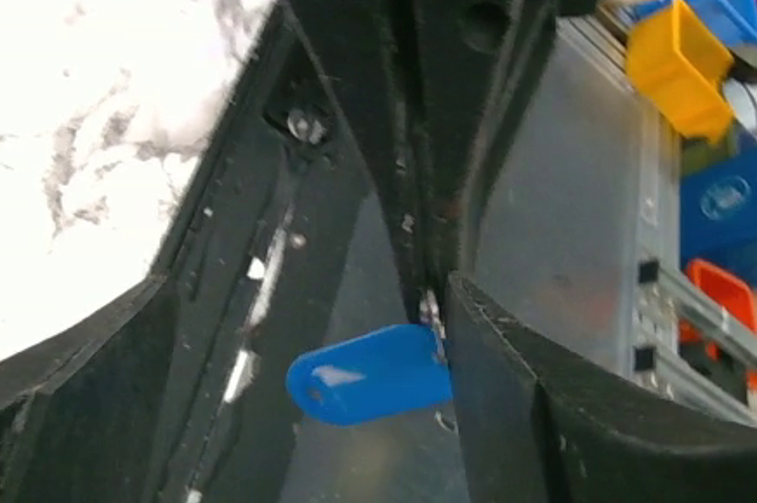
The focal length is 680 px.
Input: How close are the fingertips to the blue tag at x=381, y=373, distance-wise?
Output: Estimated at 2.7 cm.
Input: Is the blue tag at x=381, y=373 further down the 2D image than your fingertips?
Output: Yes.
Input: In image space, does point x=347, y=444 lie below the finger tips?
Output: Yes.
